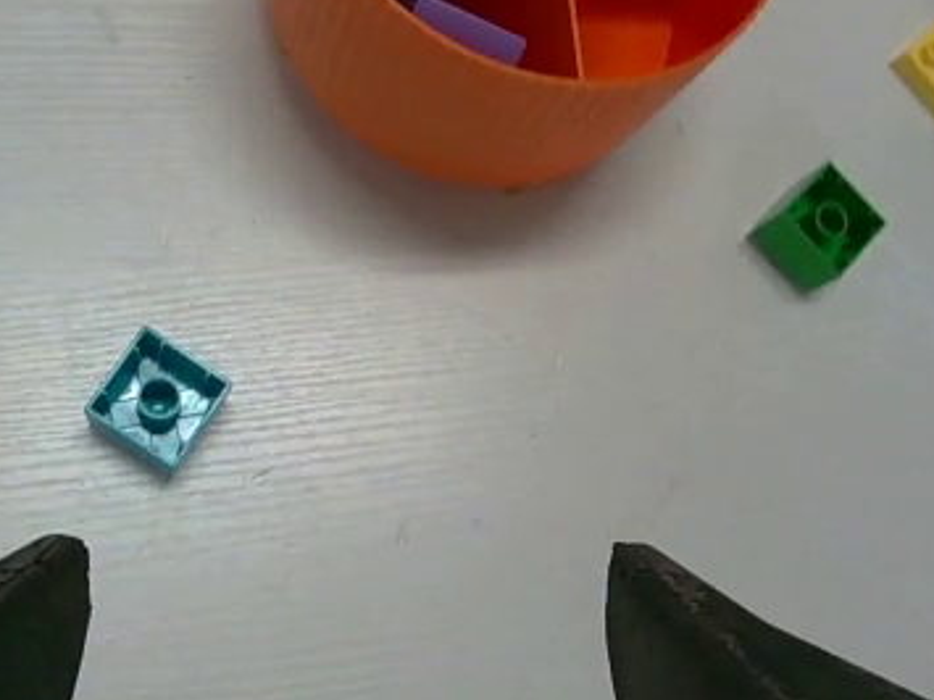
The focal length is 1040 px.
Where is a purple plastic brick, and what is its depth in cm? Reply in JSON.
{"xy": [448, 19], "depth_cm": 27.6}
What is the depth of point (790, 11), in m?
0.41
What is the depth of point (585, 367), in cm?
36.3
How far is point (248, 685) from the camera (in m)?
0.32
